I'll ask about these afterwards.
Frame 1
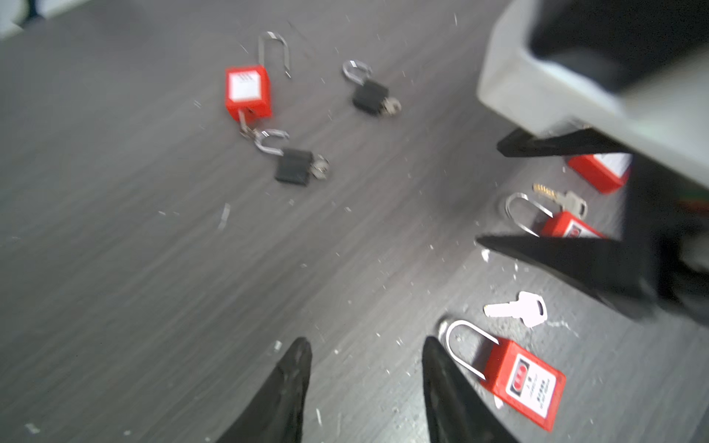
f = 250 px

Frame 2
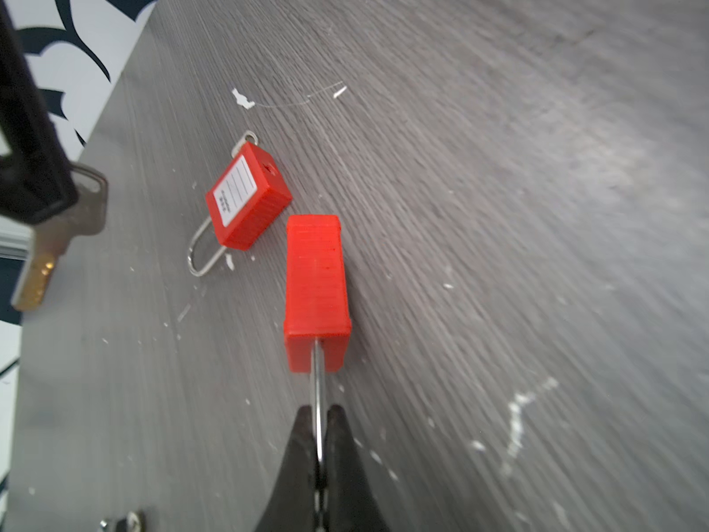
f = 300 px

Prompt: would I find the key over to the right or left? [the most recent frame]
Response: Left

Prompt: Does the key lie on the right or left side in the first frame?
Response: Right

